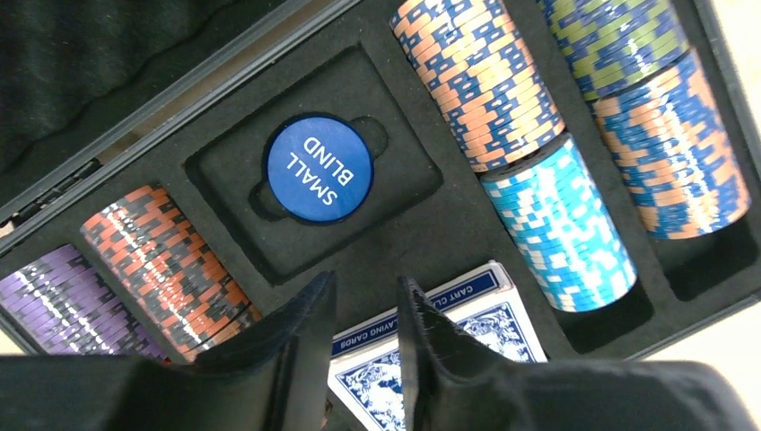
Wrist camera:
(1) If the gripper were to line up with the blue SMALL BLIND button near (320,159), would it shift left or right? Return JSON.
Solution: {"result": "left"}
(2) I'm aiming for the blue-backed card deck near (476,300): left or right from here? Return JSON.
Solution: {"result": "right"}
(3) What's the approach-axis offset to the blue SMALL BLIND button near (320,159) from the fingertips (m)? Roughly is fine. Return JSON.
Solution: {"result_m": 0.06}
